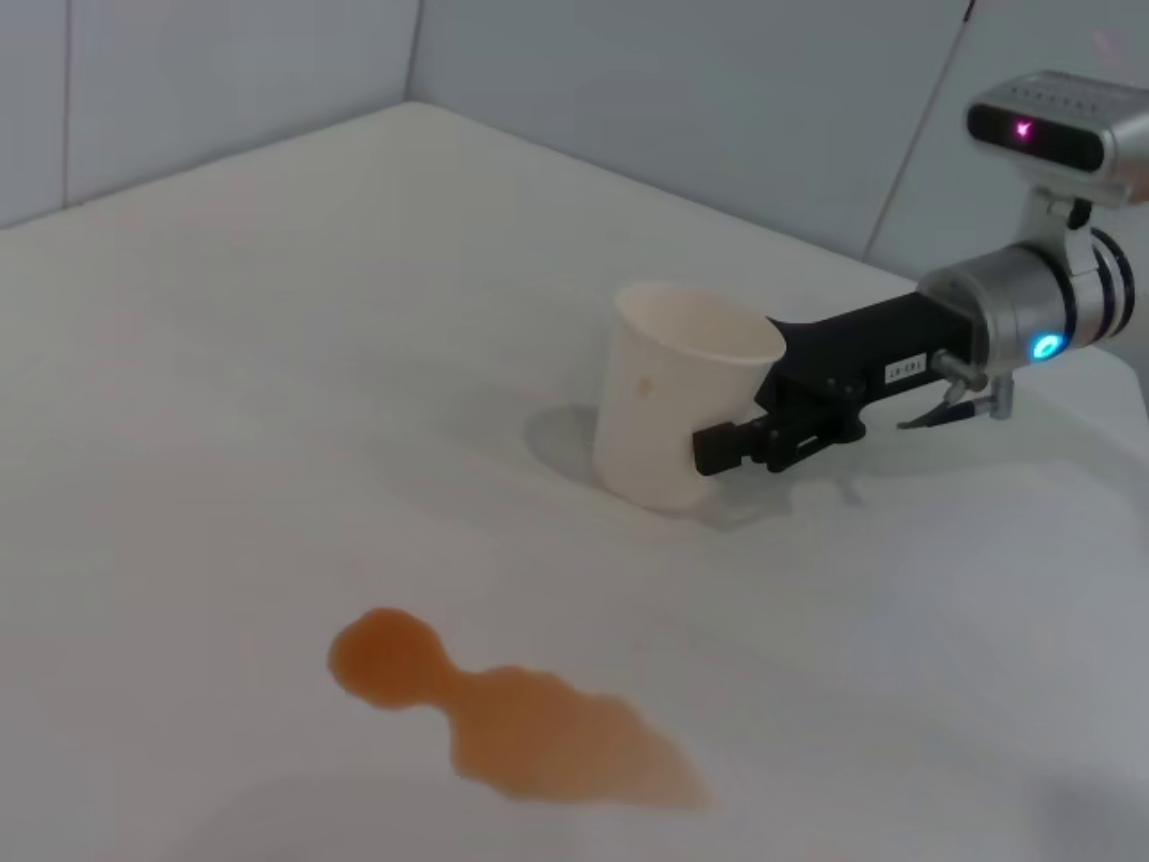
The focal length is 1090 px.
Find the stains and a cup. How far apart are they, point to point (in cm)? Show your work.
Stains: pixel (510, 712), depth ≈ 35.5 cm
Cup: pixel (670, 401), depth ≈ 43.9 cm
Offset across the image ≈ 12.0 cm
Depth offset = 43.9 - 35.5 = 8.4 cm
Distance = sqrt(offset across the image^2 + depth offset^2) = sqrt(12.0^2 + 8.4^2) = 14.6 cm
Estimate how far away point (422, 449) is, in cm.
47.1
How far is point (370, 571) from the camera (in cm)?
39.5
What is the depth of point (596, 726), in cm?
35.9
